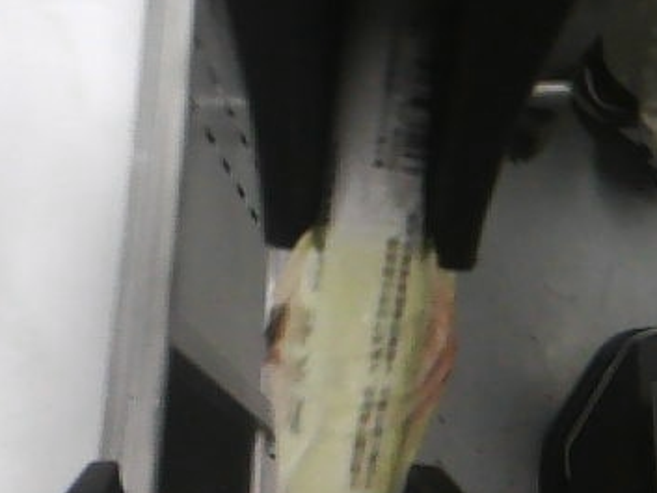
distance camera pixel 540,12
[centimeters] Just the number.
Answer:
10.2
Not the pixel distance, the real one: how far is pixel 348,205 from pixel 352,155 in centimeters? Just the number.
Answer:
0.6
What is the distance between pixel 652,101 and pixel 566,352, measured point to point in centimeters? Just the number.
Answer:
30.8
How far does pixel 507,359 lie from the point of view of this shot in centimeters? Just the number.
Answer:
113.3
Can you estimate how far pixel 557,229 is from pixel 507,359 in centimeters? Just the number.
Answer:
18.4
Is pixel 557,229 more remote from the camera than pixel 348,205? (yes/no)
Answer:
Yes
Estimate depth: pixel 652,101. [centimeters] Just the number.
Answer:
103.0
